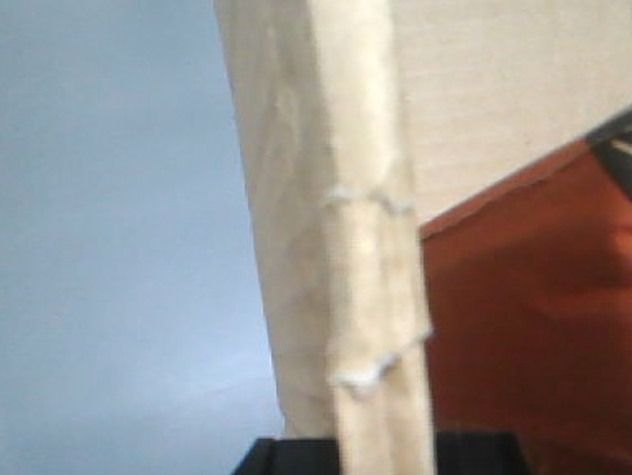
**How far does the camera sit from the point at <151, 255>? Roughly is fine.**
110 centimeters

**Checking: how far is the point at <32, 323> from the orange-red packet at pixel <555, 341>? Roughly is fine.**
99 centimeters

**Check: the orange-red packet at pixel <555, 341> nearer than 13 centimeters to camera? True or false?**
False

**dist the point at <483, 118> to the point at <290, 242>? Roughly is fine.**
17 centimeters

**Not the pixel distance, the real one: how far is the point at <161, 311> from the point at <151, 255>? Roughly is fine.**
8 centimeters

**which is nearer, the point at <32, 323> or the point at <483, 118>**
The point at <483, 118>

